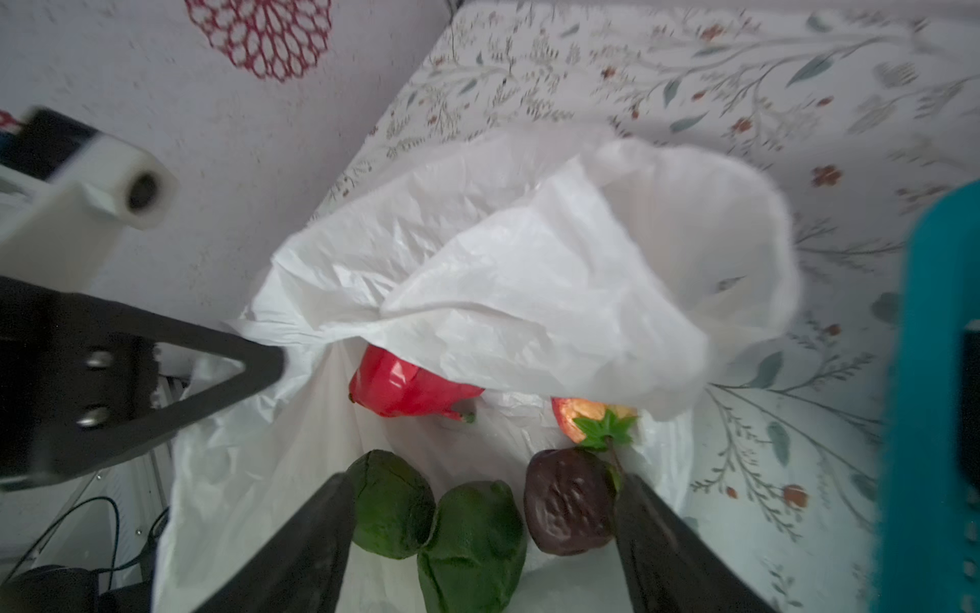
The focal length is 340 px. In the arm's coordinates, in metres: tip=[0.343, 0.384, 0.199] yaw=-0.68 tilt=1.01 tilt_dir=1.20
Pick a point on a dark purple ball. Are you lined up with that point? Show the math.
Dark purple ball: pixel (570, 502)
Spot straight below the gripper: (578, 487)
Error right in the picture ≈ -0.005 m
Error up in the picture ≈ -0.007 m
Picture right, in the arm's axes = (cos(yaw), sin(yaw)) = (cos(-0.68), sin(-0.68)) = (0.778, -0.629)
Picture up, in the arm's axes = (-sin(yaw), cos(yaw)) = (0.629, 0.778)
Move = error right * picture right + error up * picture up = -0.005 * (0.778, -0.629) + (-0.007) * (0.629, 0.778) = (-0.008, -0.002) m
Goal = tip + move = (0.343, 0.384) + (-0.008, -0.002) = (0.335, 0.382) m
Distance to move = sqrt((-0.008)^2 + (-0.002)^2) = 0.008 m
Lined up (within 0.02 m)? 0.008 < 0.02, so yes
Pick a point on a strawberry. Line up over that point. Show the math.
Strawberry: pixel (583, 416)
Spot straight below the gripper: (578, 487)
Error right in the picture ≈ 0.007 m
Error up in the picture ≈ 0.038 m
Picture right, in the arm's axes = (cos(yaw), sin(yaw)) = (cos(-0.68), sin(-0.68)) = (0.778, -0.629)
Picture up, in the arm's axes = (-sin(yaw), cos(yaw)) = (0.629, 0.778)
Move = error right * picture right + error up * picture up = 0.007 * (0.778, -0.629) + 0.038 * (0.629, 0.778) = (0.029, 0.025) m
Goal = tip + move = (0.343, 0.384) + (0.029, 0.025) = (0.372, 0.409) m
Distance to move = sqrt(0.029^2 + 0.025^2) = 0.038 m
Lined up to begin with (within 0.02 m)? 0.038 >= 0.02, so no
